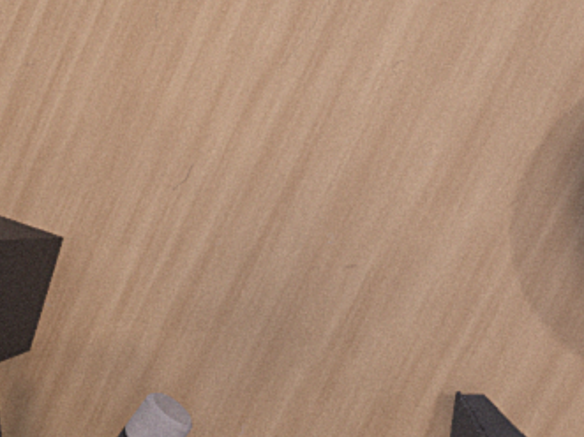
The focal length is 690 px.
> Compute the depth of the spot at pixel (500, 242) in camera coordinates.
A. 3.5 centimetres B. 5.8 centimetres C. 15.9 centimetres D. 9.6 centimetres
C. 15.9 centimetres
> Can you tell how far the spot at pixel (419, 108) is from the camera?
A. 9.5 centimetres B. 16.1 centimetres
B. 16.1 centimetres
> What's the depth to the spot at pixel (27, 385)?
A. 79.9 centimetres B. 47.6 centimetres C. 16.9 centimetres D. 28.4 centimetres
C. 16.9 centimetres
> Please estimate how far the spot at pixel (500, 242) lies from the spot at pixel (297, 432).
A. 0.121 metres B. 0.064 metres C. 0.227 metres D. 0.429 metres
B. 0.064 metres
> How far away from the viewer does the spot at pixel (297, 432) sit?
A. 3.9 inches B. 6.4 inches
B. 6.4 inches
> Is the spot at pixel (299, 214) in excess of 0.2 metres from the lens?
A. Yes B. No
B. No
